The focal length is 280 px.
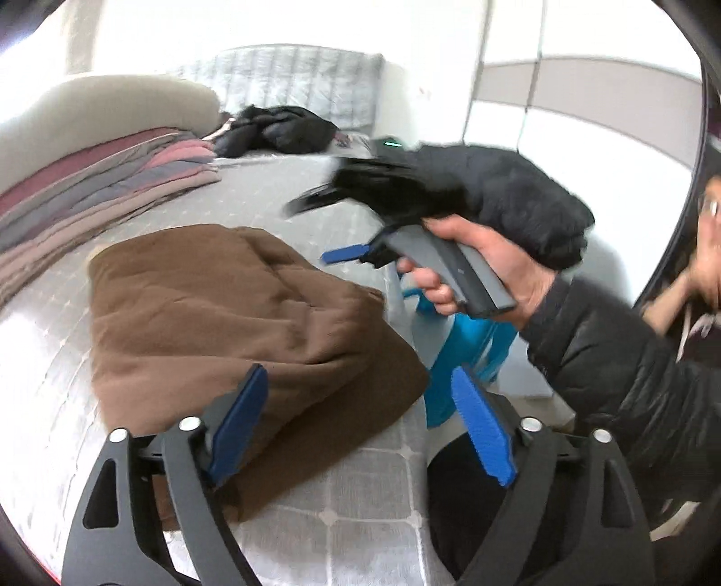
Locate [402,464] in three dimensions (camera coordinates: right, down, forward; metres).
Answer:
(0.031, 0.125, 0.176)

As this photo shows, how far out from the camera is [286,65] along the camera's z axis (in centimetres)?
133.8

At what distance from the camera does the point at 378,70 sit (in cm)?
139.6

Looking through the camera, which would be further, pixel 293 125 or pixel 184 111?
pixel 293 125

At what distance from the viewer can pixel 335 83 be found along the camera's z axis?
4.753 feet

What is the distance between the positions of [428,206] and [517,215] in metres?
0.09

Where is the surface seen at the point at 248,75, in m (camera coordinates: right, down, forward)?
(-0.782, -1.544, 1.370)

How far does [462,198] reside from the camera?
0.24 m

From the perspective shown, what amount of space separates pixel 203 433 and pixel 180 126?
2.956 feet

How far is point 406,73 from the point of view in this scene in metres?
1.43

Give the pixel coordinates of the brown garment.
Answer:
[234, 325]

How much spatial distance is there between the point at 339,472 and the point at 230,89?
224.9 centimetres

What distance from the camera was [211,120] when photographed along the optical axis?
2.230 feet

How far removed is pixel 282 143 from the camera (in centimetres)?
114.5

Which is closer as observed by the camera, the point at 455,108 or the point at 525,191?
the point at 525,191

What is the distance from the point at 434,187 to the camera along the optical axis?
0.22 m

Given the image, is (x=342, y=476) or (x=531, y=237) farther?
(x=531, y=237)

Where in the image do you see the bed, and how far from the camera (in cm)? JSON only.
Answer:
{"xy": [360, 495], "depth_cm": 15.3}

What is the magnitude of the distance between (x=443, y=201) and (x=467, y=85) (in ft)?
6.56
